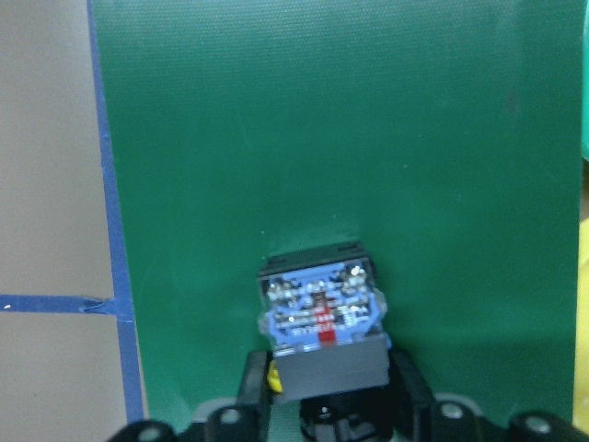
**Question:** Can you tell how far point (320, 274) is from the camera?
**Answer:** About 13.9 cm.

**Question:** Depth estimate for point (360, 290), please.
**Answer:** About 13.7 cm.

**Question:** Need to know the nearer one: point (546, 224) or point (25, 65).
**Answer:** Point (546, 224).

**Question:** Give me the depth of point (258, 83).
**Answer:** About 13.5 cm.

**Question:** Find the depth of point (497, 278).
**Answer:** About 13.8 cm.

